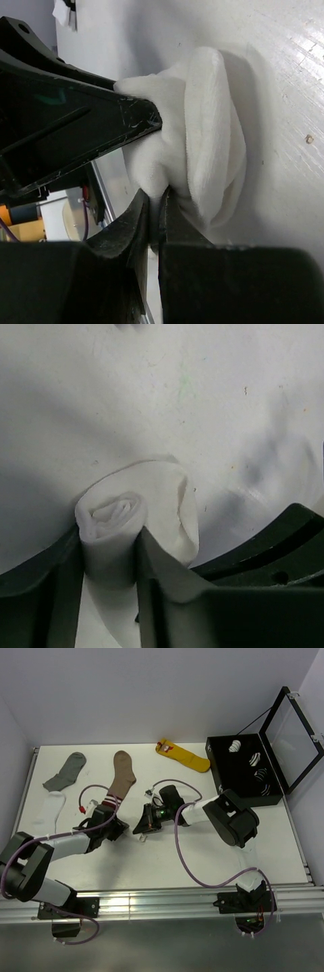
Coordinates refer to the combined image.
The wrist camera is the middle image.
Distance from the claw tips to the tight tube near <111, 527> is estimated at 2.0 cm.
